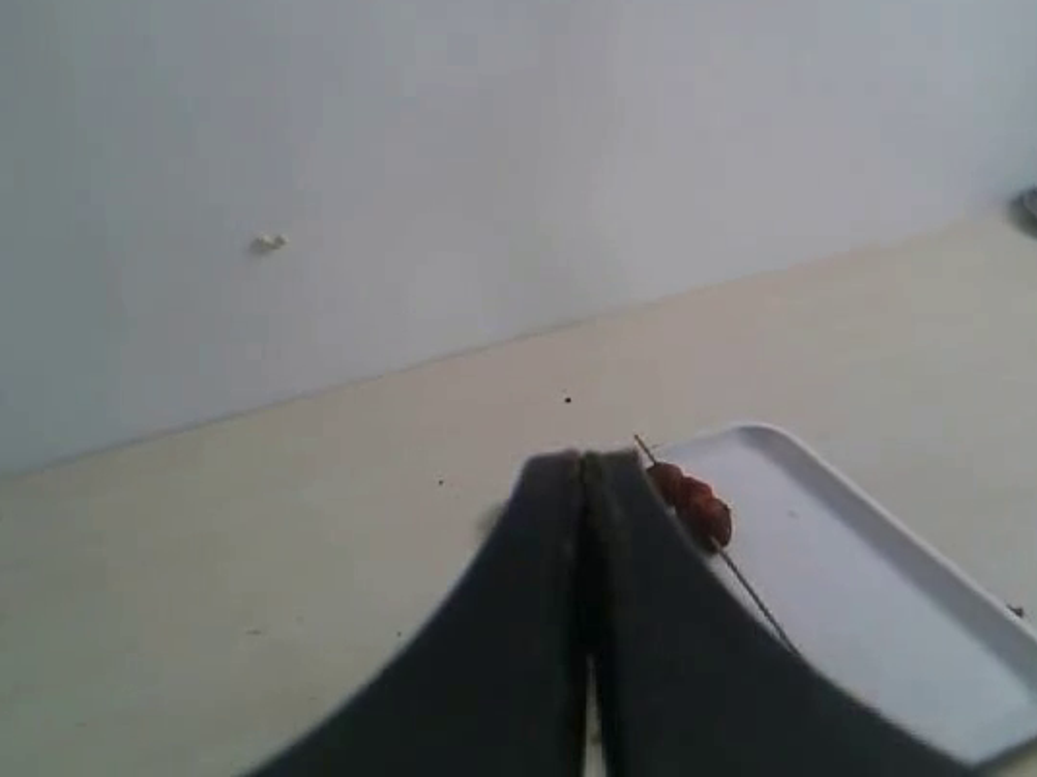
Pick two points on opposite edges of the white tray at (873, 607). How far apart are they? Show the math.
Real size ≈ 25.7 cm
Edge pixels: (670, 444), (1036, 736)
Size in pixels = √((1036 - 670)² + (736 - 444)²) = 468 px
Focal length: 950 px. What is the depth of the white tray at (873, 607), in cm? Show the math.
Depth = focal length · real size / size in pixels = 950 · 25.7 / 468 = 52.2 cm
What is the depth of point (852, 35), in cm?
80.8
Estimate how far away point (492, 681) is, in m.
0.070
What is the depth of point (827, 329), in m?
0.772
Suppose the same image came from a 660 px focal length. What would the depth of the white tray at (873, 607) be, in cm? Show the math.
Depth = focal length · real size / size in pixels = 660 · 25.7 / 468 = 36.2 cm
